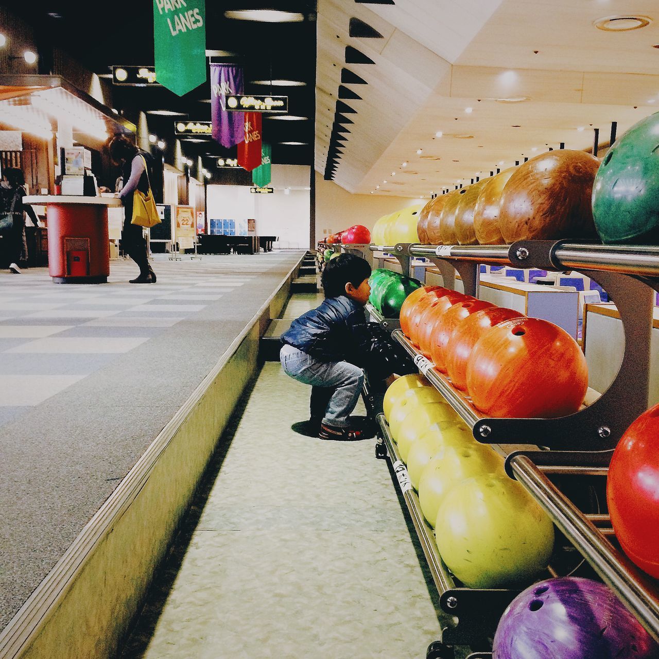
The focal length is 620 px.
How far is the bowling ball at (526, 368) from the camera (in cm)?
154.0
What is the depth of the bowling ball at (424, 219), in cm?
308.0
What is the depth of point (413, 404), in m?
2.785
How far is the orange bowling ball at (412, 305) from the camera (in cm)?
297.3
